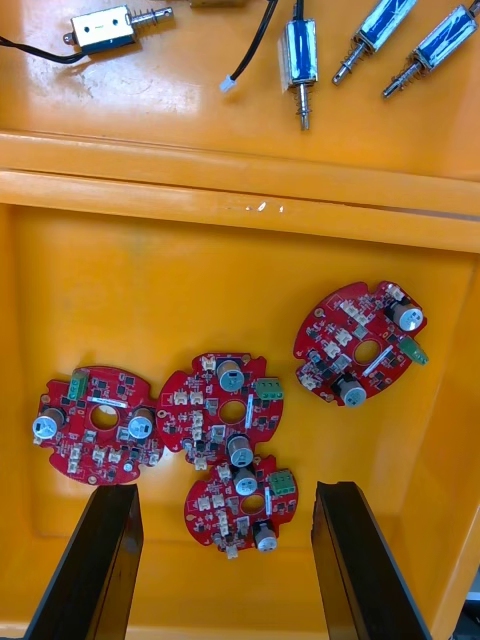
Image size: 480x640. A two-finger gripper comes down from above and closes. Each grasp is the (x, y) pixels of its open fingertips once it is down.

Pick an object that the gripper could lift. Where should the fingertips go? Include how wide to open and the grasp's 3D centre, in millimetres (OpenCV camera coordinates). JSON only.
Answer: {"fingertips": [[282, 325], [376, 395]], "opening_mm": 89, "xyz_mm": [70, 36, 272]}

